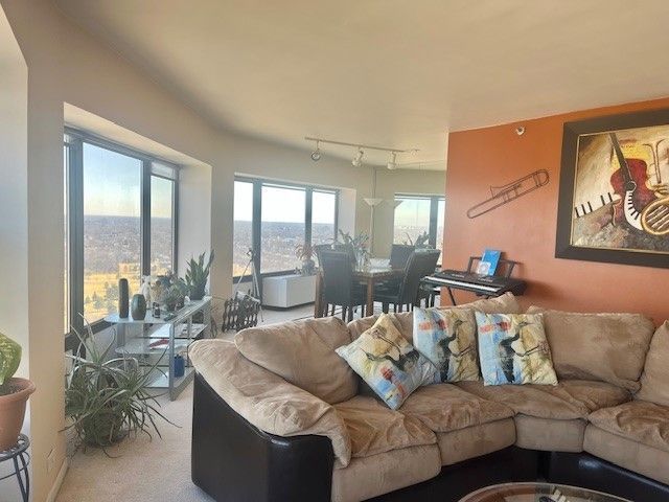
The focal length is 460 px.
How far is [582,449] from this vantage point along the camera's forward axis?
2344mm

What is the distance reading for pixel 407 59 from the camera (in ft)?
8.84

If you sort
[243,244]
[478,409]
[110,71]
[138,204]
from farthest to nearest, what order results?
[243,244] > [138,204] > [110,71] > [478,409]

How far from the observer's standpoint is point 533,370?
2723mm

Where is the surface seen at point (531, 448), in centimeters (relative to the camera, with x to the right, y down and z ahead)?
(102, 102, 238)

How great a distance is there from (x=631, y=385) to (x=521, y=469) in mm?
886

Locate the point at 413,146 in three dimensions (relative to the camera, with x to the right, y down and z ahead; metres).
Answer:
(1.00, -1.32, 5.82)

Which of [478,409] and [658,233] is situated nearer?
[478,409]

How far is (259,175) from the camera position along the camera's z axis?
20.0 feet

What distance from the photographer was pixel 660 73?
2.84 meters

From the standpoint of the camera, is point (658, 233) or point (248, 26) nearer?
point (248, 26)

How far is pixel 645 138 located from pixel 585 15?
1.88m

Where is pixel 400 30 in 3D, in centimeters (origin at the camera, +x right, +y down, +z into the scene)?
(33, -110, 229)

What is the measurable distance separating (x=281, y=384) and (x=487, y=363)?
133 cm

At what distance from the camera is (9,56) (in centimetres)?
181

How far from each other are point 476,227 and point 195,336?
2.95 m

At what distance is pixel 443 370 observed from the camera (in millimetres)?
2682

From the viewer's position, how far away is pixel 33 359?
1.97 meters

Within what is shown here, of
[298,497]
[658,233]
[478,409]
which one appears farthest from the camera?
[658,233]

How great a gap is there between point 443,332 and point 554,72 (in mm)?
1747

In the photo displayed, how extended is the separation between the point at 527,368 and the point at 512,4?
1.95 metres

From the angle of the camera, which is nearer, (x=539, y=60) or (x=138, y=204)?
(x=539, y=60)

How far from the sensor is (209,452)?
2.21 m
